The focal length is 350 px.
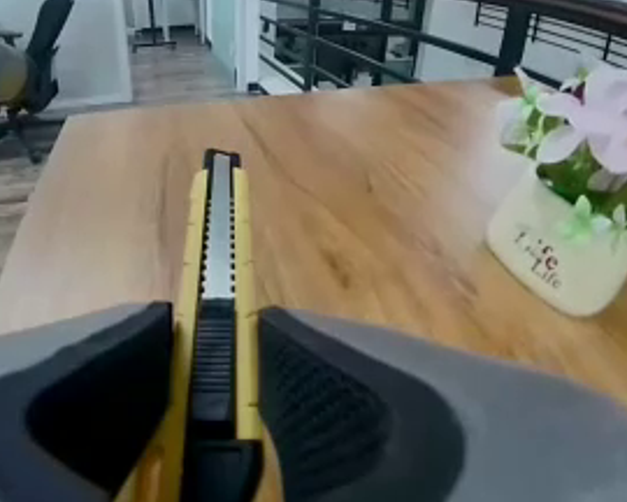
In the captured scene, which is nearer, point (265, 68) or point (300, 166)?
point (300, 166)

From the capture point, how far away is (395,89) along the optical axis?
2.018ft

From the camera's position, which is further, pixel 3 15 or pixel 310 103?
pixel 3 15

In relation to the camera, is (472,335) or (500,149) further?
(500,149)

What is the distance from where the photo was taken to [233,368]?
116mm

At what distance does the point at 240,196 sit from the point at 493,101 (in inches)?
26.00

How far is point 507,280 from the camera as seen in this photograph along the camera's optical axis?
0.304 metres

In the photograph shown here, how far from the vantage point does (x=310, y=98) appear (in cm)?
54.7

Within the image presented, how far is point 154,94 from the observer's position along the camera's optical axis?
97.30 inches

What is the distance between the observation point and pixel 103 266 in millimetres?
253

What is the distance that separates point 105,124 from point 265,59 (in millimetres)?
2693

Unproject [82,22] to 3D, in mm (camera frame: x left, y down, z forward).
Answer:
(1591, -1559, 1732)

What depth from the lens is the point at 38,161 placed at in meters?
1.552

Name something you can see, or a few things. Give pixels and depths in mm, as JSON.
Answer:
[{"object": "utility knife", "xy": [214, 242], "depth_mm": 130}]

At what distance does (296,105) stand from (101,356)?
512 mm

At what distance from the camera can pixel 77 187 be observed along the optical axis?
0.313 metres

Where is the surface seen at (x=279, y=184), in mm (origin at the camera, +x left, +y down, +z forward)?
(34, -68, 366)

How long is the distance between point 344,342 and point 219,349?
0.144 ft
